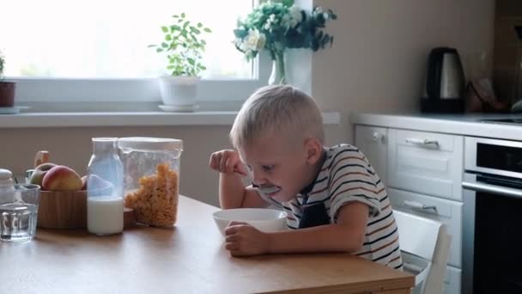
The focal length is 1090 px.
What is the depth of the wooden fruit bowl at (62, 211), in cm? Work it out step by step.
Endpoints: (38, 209), (86, 209)
Physical size ≈ 9.9 cm
Size in pixels = 86 - 38 = 48 px
Distance = focal length * physical size / size in pixels = 1090 * 9.9 / 48 = 224.8 cm
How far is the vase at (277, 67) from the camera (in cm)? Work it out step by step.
Endpoints: (276, 53), (278, 84)
Physical size ≈ 11.2 cm
Size in pixels = sqrt((278 - 276)^2 + (84 - 53)^2) = 31 px
Distance = focal length * physical size / size in pixels = 1090 * 11.2 / 31 = 393.8 cm
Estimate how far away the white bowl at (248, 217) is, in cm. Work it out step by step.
Endpoints: (214, 222), (287, 218)
Physical size ≈ 14.8 cm
Size in pixels = sqrt((287 - 214)^2 + (222 - 218)^2) = 73 px
Distance = focal length * physical size / size in pixels = 1090 * 14.8 / 73 = 221.0 cm
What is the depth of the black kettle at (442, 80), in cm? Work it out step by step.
Endpoints: (442, 46), (442, 113)
Physical size ≈ 24.4 cm
Size in pixels = 113 - 46 = 67 px
Distance = focal length * physical size / size in pixels = 1090 * 24.4 / 67 = 397.0 cm
